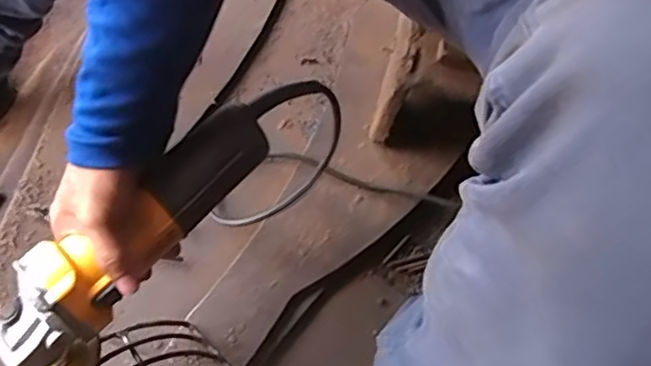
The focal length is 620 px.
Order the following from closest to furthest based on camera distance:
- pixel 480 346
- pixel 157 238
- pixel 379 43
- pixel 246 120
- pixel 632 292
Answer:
1. pixel 632 292
2. pixel 480 346
3. pixel 157 238
4. pixel 246 120
5. pixel 379 43

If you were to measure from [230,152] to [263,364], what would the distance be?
0.753ft

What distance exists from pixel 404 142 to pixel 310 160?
4.14 inches

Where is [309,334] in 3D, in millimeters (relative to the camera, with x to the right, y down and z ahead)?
(-17, 152, 625)

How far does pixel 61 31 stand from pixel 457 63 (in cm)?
47.9

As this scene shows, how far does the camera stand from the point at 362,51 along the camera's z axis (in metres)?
0.76

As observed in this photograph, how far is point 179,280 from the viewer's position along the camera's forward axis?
0.61m

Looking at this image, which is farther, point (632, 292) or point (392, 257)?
point (392, 257)

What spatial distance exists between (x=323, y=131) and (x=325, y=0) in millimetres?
192

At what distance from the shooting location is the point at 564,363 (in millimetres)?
205

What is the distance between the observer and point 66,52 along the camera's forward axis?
0.73 m

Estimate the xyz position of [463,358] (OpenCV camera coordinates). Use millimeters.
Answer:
(67, 88, 322)

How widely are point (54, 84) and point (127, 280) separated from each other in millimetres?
371

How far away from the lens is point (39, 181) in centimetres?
62.7

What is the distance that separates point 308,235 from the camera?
654 mm

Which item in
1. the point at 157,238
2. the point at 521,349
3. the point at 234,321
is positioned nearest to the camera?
the point at 521,349

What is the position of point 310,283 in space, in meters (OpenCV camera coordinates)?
(-0.017, 0.102, 0.636)

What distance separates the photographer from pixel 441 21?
49.7 centimetres

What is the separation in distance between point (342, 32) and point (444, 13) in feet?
0.99

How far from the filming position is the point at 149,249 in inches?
17.63

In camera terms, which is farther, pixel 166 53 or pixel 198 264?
pixel 198 264

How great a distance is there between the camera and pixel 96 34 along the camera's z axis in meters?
0.40

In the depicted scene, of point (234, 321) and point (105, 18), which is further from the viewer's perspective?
point (234, 321)
